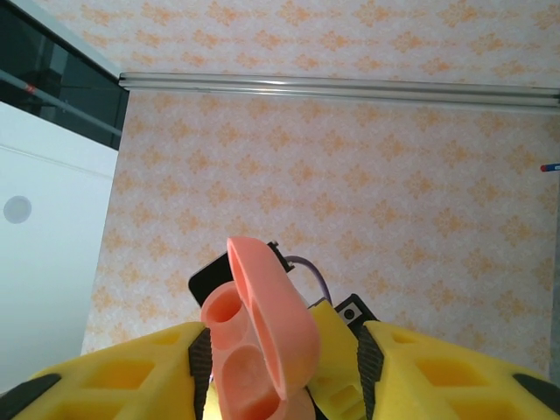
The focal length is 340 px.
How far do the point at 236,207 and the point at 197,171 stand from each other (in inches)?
5.26

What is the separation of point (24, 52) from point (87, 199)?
1.11 m

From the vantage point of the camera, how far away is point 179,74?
2.674 feet

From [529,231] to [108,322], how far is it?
92.9 centimetres

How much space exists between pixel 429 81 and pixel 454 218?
0.920 ft

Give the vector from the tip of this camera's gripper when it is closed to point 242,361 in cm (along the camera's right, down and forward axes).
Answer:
(-1.4, 1.6, 1.9)

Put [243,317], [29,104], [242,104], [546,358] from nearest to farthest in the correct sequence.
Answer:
[243,317] → [546,358] → [242,104] → [29,104]

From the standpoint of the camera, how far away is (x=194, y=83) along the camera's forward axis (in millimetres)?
809

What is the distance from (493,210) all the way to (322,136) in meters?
0.38

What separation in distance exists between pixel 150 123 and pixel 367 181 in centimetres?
54.5

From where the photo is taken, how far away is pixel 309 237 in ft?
2.40

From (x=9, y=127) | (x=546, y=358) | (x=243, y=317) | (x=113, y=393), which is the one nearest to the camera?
(x=113, y=393)

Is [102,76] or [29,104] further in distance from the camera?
[102,76]

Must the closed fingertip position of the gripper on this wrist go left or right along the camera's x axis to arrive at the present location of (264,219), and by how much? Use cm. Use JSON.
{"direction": "left", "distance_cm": 4.2}

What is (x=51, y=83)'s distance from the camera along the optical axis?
2472 mm

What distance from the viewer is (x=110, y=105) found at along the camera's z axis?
2877mm

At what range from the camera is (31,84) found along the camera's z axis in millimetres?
2348

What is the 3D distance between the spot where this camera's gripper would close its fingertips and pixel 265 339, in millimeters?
10

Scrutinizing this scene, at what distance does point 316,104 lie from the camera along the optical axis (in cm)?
76.5

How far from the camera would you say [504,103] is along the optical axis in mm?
669

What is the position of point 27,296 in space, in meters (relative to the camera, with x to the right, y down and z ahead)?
(-1.452, 0.505, 1.920)

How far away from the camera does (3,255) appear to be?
5.938 ft

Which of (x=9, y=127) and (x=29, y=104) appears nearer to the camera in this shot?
(x=9, y=127)

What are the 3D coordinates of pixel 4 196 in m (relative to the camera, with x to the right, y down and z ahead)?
(-1.492, -0.057, 1.813)

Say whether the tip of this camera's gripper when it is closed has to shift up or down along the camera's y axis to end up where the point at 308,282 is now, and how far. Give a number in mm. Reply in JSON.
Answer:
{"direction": "down", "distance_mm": 122}

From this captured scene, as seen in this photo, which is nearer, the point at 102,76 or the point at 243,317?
the point at 243,317

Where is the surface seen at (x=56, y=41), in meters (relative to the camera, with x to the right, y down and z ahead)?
(-1.659, -1.210, 2.475)
